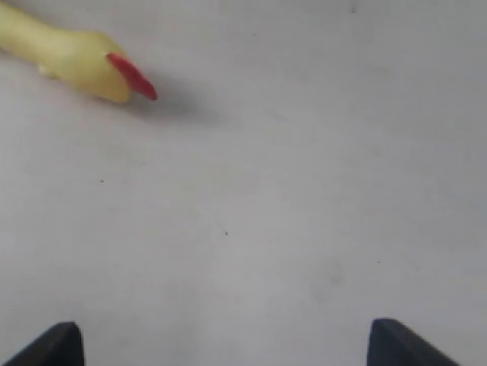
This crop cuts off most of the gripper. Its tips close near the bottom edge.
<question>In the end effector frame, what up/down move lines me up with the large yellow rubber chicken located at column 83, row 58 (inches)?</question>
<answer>Up by 2.3 inches.</answer>
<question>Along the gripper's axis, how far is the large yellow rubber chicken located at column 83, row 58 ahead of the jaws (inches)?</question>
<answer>8.4 inches.</answer>
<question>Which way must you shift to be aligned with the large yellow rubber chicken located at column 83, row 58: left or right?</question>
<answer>Left.</answer>
